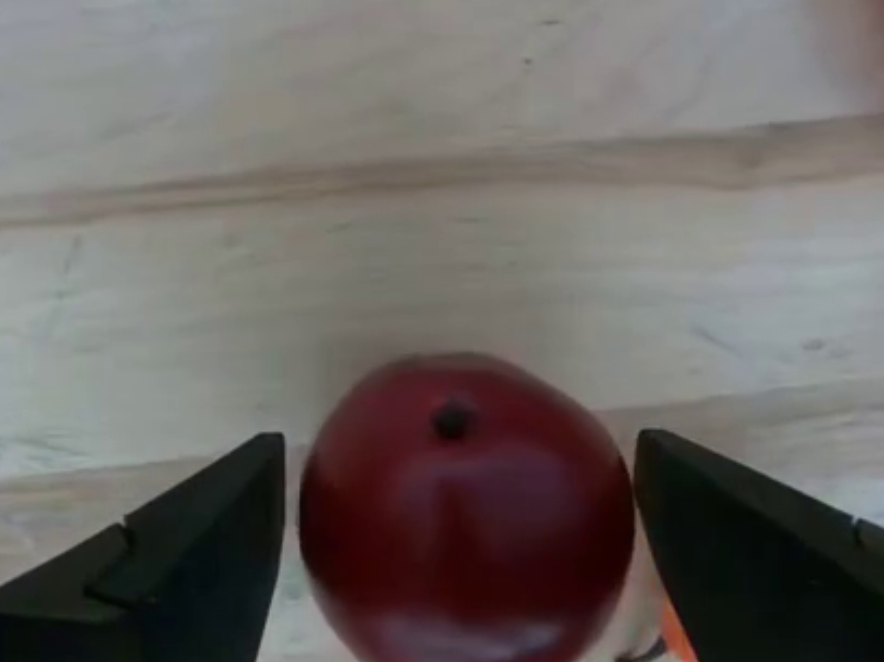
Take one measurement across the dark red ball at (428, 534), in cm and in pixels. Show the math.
True span: about 4.7 cm
Endpoints: (305, 568), (632, 479)
Span in pixels = sqrt((632 - 305)^2 + (568 - 479)^2) = 339 px
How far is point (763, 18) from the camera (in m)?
0.107
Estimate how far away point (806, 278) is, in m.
0.122
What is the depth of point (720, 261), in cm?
12.0
